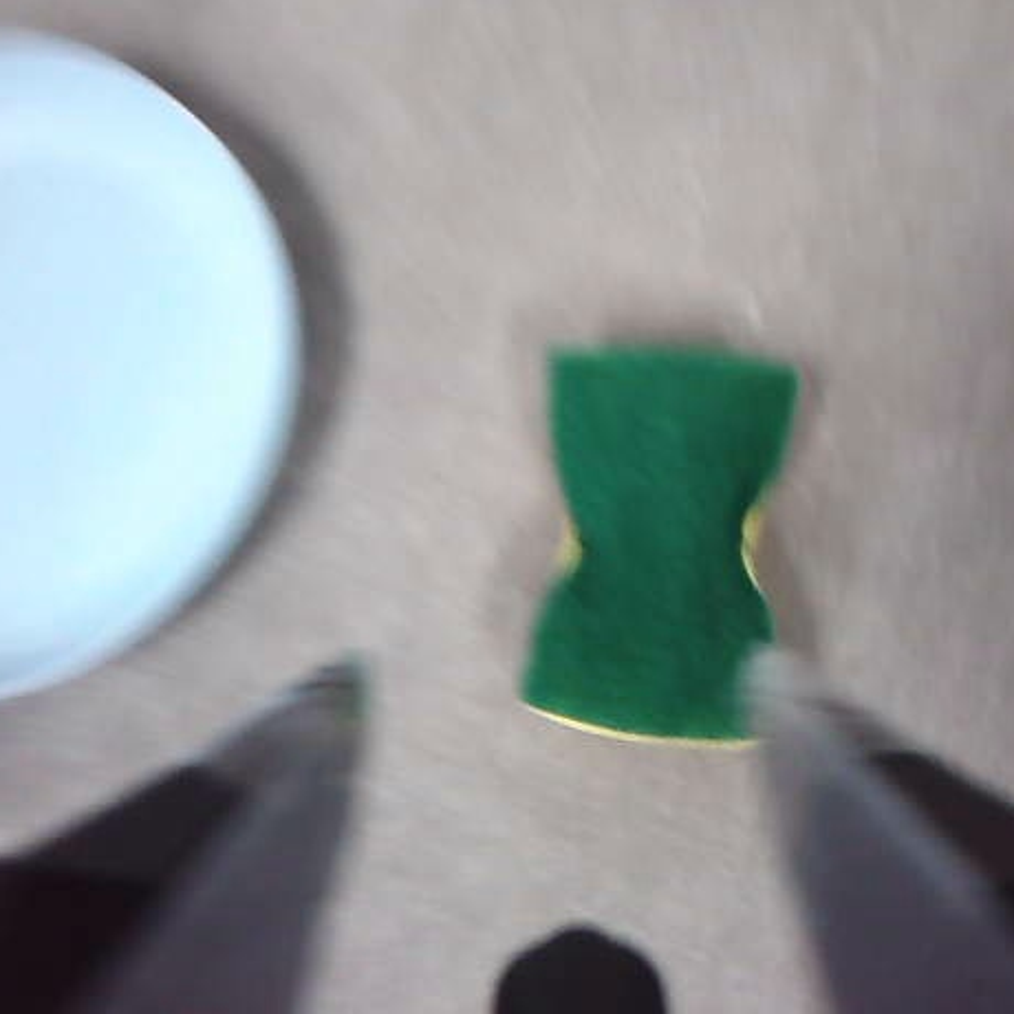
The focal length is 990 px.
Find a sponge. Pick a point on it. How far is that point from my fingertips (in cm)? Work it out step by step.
Where the fingertips would meet: at (563, 673), depth ≈ 13.4 cm
Sponge: at (671, 435), depth ≈ 25.3 cm
Forward = object depth - fingertip depth = 25.3 - 13.4 = 11.9 cm
Right of the fingertips ≈ 2.7 cm
Down from the fingertips ≈ -3.8 cm
Distance = sqrt(forward^2 + right^2 + down^2) = sqrt(11.9^2 + 2.7^2 + (-3.8)^2) = 12.8 cm
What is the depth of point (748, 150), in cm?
30.4
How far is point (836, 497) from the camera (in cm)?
28.3
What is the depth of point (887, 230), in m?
0.295
